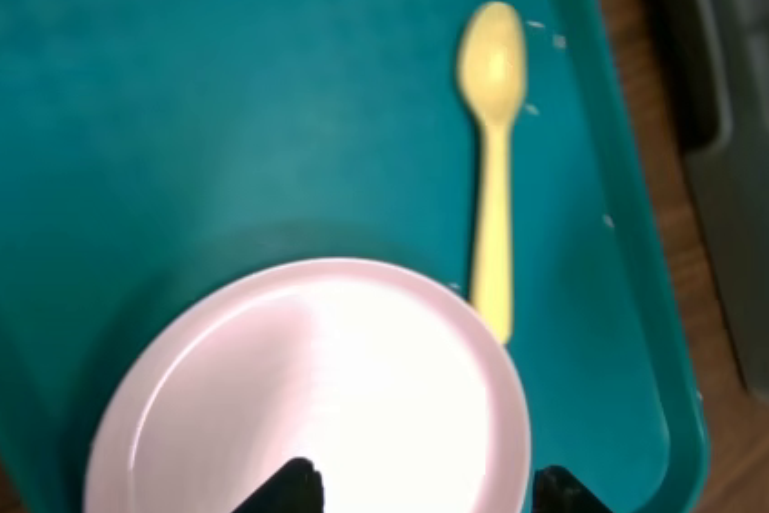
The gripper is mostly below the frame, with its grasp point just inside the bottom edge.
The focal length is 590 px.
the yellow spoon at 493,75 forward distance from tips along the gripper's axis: 21.3 centimeters
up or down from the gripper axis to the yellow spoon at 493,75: up
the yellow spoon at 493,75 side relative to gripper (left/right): right
